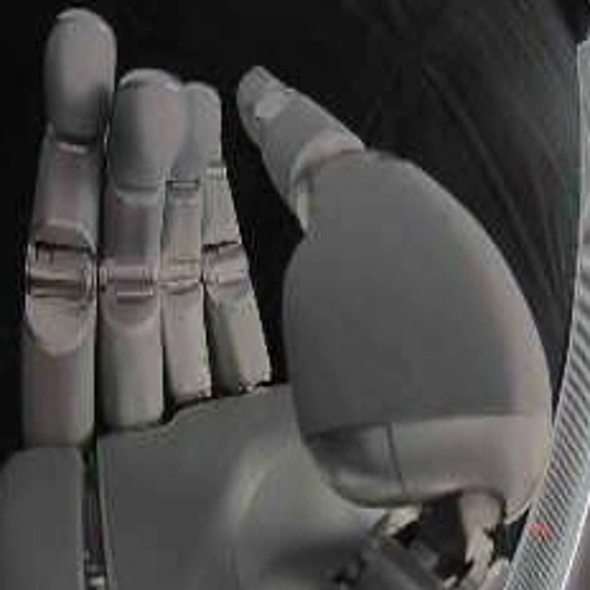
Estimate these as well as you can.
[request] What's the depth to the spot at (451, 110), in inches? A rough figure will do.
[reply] 39in
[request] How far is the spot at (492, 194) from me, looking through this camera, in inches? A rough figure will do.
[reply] 42in
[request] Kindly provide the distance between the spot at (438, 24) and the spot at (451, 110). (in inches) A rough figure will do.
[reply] 11in
